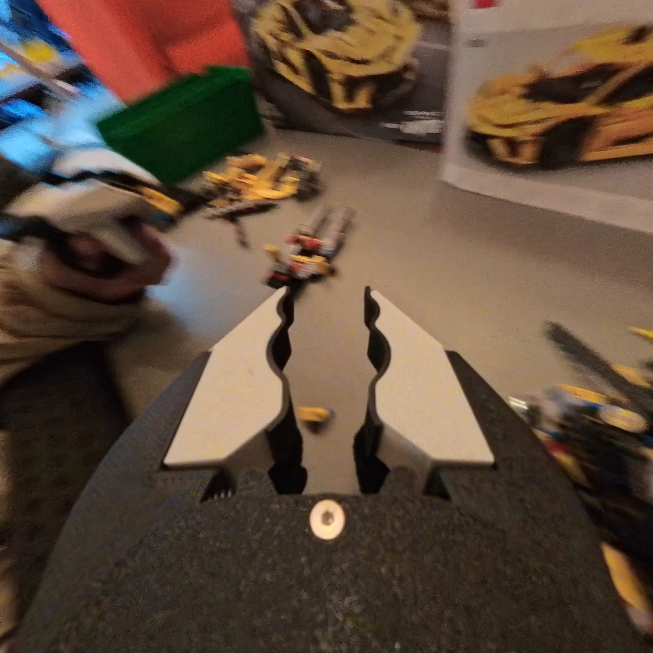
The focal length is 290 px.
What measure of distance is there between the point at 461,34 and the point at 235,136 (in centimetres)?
45.0

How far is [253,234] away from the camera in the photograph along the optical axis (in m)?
0.396

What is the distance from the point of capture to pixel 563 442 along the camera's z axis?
171mm

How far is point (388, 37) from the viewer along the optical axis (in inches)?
13.99

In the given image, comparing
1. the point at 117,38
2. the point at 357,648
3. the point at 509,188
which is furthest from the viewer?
the point at 117,38

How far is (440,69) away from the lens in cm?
34.4

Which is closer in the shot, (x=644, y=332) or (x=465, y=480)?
(x=465, y=480)

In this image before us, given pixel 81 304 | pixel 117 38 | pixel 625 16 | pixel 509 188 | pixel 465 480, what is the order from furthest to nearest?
pixel 117 38 → pixel 509 188 → pixel 81 304 → pixel 625 16 → pixel 465 480

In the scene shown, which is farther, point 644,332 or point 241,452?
point 644,332

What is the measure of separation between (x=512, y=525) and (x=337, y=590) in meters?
0.034

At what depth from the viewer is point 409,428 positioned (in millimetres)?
69

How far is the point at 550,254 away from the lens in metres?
0.259

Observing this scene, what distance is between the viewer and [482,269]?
26.8cm

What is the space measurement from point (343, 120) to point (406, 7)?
0.555ft

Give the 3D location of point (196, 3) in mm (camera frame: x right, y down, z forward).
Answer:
(-269, -672, 589)

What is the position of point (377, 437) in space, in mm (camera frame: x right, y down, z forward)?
(13, 28, 72)

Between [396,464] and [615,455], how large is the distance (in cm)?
14.9

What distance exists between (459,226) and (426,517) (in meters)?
0.322

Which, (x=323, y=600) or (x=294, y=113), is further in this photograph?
(x=294, y=113)

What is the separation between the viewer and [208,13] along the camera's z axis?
2.005 ft

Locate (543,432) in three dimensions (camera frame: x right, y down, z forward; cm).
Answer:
(13.5, 6.5, 17.7)

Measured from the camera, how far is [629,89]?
20.5 centimetres

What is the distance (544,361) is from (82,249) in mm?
340
